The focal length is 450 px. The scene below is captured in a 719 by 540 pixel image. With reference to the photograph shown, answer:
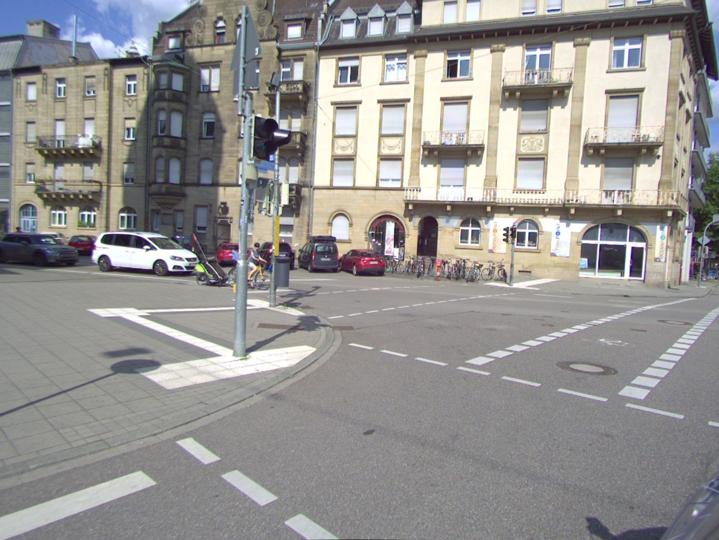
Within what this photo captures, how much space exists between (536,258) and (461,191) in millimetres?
6338

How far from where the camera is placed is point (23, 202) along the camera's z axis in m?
41.2

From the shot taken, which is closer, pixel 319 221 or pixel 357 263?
pixel 357 263

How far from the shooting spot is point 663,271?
2660 cm

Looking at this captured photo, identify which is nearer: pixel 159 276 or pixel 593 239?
pixel 159 276

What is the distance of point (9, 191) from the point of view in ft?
136

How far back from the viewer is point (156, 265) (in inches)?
728

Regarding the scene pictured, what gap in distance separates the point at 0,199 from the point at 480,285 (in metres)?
45.5

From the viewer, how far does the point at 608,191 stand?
26.5 metres

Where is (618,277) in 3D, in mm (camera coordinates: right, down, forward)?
(15805, 443, 27261)

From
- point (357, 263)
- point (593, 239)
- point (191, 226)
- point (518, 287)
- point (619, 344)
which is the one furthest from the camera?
point (191, 226)

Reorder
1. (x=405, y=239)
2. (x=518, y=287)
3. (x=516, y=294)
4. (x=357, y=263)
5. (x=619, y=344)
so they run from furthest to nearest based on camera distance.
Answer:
(x=405, y=239), (x=357, y=263), (x=518, y=287), (x=516, y=294), (x=619, y=344)

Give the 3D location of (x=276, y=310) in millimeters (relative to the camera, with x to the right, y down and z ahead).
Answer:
(-2055, 959, 11022)

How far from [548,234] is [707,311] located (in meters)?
14.6

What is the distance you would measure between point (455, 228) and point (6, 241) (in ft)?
81.3

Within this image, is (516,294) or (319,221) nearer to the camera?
(516,294)

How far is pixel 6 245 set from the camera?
68.1 feet

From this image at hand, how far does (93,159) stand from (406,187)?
2752 centimetres

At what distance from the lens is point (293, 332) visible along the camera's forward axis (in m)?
8.14

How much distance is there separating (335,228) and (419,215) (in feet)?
20.5

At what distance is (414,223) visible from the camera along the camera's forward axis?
30727 mm

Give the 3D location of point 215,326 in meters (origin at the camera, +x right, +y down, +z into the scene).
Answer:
(-2.65, 1.01, 8.23)

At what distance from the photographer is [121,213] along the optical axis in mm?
38275
